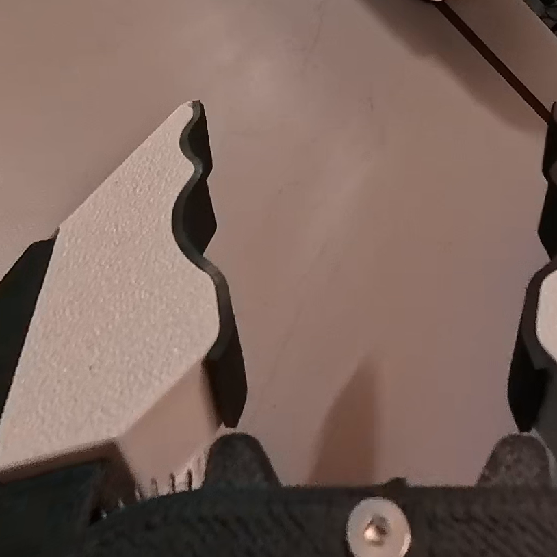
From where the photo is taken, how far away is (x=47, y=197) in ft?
0.548

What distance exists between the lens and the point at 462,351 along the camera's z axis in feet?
0.742

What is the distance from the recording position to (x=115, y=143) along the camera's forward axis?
0.184 metres

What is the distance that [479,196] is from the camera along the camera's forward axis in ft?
0.916

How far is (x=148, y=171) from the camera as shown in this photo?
0.348 ft

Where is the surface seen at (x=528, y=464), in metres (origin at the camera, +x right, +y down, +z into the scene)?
(0.027, 0.019, 0.060)

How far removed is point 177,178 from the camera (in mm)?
104

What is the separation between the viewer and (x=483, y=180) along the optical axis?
0.289 m

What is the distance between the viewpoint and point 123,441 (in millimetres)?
70

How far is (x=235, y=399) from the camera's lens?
8.8cm
